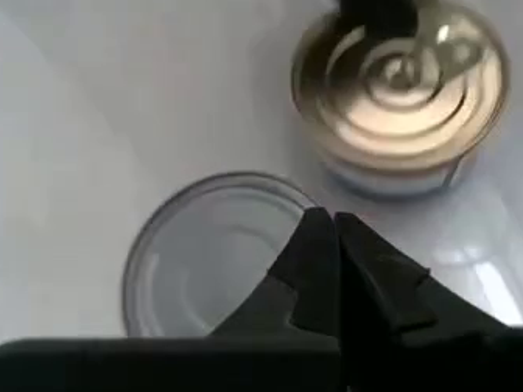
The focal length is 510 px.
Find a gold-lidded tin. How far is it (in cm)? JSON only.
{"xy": [399, 97], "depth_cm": 20.2}
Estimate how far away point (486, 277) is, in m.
0.203
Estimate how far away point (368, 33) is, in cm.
21.7
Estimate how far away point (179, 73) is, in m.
0.282
